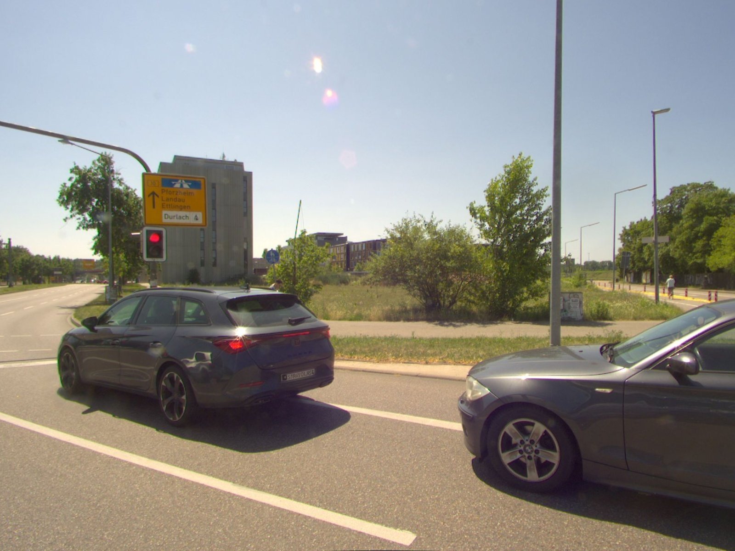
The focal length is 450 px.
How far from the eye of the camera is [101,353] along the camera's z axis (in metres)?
5.83

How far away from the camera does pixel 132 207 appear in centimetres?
3486

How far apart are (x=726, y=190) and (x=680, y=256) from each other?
9398 millimetres

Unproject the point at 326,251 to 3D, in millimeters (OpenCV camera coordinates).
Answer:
(-1893, -1086, 21307)

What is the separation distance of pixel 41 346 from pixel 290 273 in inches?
415

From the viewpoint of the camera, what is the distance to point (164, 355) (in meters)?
4.87

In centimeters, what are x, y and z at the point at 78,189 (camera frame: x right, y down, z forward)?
(-2075, -593, 3330)

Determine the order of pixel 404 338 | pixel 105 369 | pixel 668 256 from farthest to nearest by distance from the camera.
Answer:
pixel 668 256, pixel 404 338, pixel 105 369

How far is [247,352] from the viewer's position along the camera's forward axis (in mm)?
4533

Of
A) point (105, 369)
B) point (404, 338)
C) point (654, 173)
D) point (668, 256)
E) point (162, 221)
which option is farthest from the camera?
point (668, 256)

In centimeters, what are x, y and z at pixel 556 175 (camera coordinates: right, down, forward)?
(371, -189, 876)

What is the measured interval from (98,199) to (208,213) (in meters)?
24.5

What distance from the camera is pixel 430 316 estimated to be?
1674 centimetres

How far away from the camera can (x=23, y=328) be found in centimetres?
1601

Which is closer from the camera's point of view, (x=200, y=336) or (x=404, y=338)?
(x=200, y=336)

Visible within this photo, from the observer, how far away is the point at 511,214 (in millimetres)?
17456

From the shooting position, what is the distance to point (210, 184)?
16.4 metres

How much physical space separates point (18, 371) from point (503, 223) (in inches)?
588

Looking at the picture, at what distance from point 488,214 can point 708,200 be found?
181 feet

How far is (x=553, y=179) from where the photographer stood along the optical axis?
8762 millimetres

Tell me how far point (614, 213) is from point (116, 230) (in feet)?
126

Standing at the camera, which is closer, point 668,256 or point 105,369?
point 105,369

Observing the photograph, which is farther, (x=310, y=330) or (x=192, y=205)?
(x=192, y=205)
